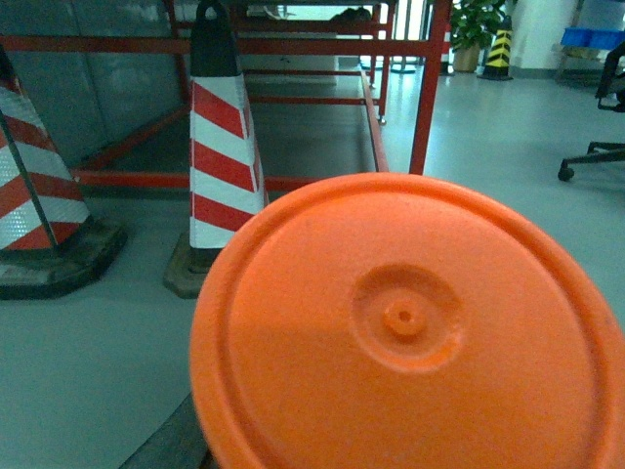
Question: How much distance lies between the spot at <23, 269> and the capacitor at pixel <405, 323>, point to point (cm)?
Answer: Somewhere around 120.1 cm.

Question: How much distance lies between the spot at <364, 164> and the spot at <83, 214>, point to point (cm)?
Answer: Somewhere around 119.8 cm.

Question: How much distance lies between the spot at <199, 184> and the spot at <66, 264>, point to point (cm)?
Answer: Somewhere around 42.2 cm.

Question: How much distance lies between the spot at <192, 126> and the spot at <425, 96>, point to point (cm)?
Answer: Somewhere around 65.1 cm.

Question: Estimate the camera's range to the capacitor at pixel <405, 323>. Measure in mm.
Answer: The capacitor at pixel <405, 323> sits about 76 mm away.

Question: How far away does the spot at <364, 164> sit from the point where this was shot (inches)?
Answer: Approximately 73.6 in.

